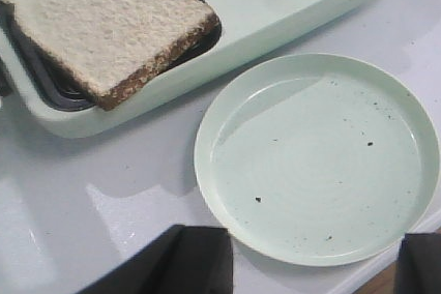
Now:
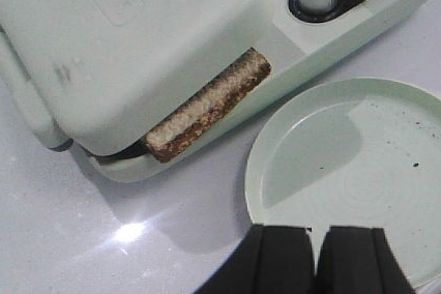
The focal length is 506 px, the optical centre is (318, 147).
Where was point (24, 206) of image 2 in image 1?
out of view
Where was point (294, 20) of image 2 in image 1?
out of view
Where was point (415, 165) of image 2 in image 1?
[369, 143]
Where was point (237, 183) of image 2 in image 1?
[187, 149]
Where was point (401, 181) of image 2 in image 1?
[353, 159]
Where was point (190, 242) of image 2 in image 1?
[133, 205]
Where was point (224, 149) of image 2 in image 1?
[176, 114]
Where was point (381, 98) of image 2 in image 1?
[341, 77]
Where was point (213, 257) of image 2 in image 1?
[155, 221]
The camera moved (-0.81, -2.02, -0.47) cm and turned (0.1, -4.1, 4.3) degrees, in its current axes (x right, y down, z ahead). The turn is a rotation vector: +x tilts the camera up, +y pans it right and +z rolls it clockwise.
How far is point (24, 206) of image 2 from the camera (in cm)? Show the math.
In image 1: out of view, so can't triangulate
Depth by eye ~ 41.4 cm
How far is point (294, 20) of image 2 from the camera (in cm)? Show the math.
In image 1: out of view, so can't triangulate
Depth by eye ~ 41.8 cm
